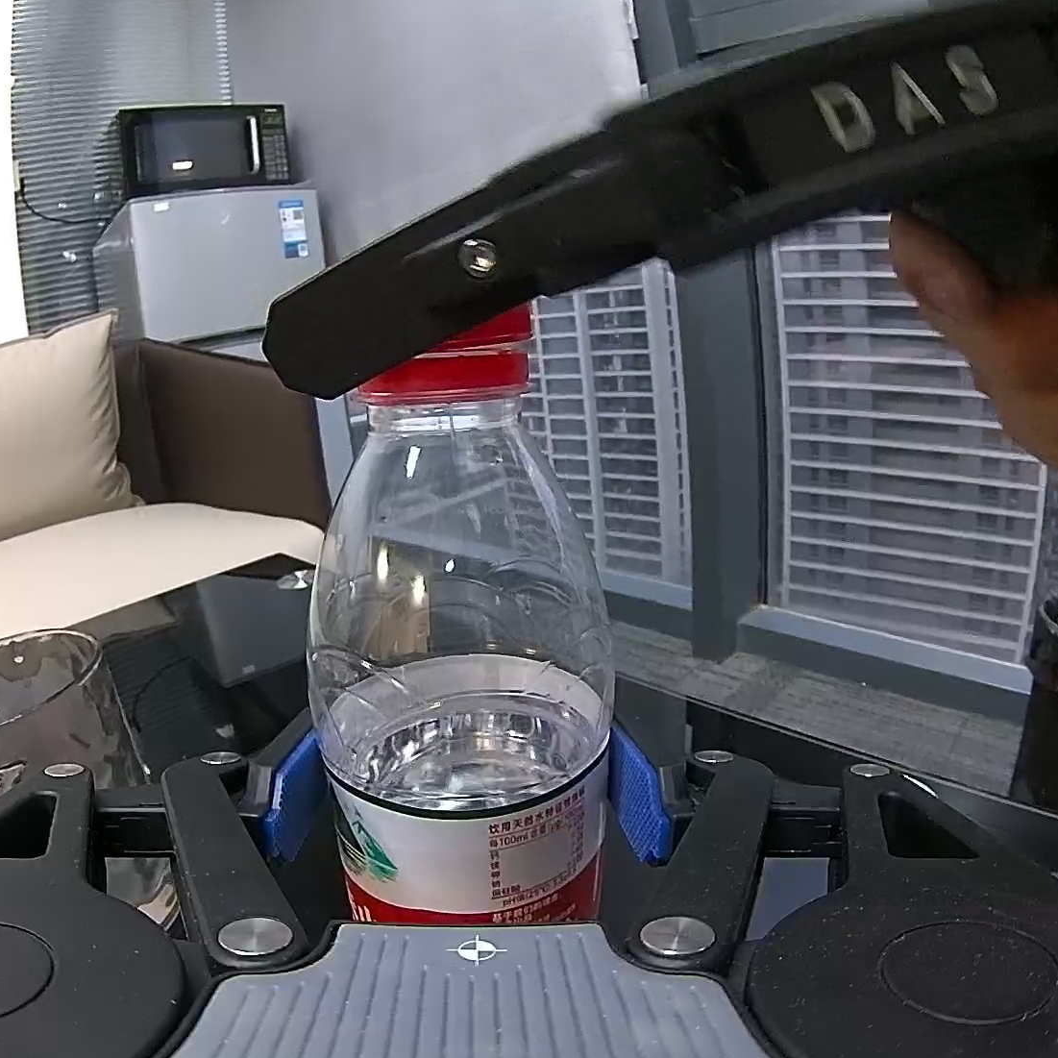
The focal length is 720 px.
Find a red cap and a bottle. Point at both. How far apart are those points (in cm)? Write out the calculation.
Red cap: pixel (479, 362), depth ≈ 11.0 cm
Bottle: pixel (457, 640), depth ≈ 11.3 cm
Gap across the image ≈ 4.4 cm
Depth gap = 11.3 − 11.0 = 0.3 cm
Distance = √(gap across the image² + depth gap²) = √(4.4² + 0.3²) = 4.4 cm
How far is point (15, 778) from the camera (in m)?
0.159
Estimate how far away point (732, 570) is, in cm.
124.9
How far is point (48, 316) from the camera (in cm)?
171.0
